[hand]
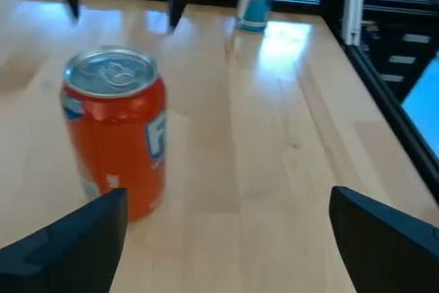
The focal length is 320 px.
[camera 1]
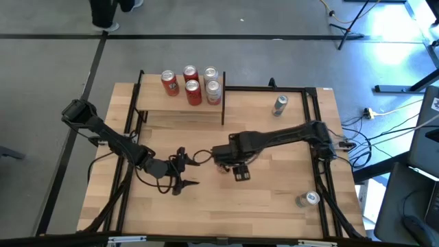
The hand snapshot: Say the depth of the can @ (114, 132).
About 0.186 m
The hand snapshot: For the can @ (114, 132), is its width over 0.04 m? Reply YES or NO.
YES
